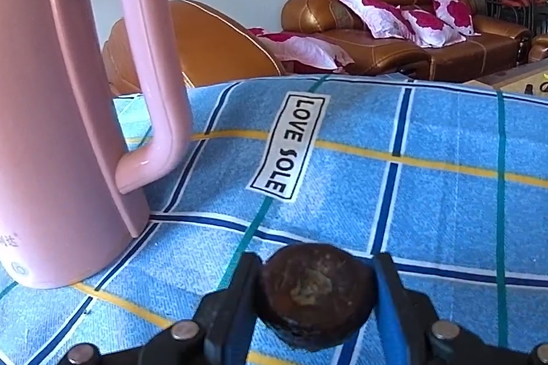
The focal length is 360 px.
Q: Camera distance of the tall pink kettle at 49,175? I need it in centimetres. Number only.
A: 16.5
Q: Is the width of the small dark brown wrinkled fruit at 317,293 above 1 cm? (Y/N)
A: Y
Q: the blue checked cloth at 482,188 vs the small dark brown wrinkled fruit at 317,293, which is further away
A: blue checked cloth
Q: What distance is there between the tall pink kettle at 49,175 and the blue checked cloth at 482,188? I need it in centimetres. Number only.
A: 28.0
